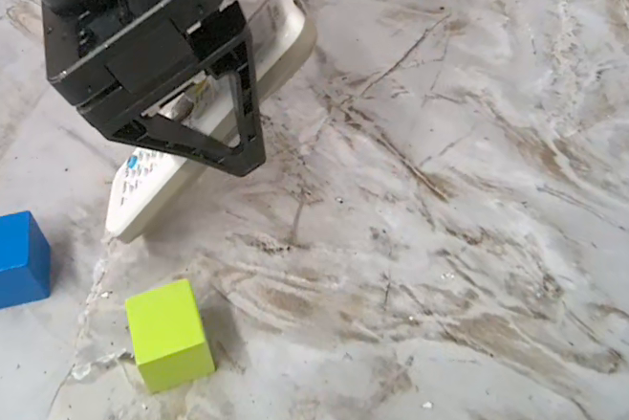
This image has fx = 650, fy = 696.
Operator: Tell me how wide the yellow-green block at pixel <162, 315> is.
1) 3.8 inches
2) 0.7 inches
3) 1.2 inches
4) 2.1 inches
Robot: 3
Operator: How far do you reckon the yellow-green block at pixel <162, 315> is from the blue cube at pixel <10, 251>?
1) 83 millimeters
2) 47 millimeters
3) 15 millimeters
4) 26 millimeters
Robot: 1
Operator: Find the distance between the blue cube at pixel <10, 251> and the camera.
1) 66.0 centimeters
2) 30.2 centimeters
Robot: 2
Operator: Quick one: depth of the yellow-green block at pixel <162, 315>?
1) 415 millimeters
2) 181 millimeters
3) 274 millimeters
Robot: 3
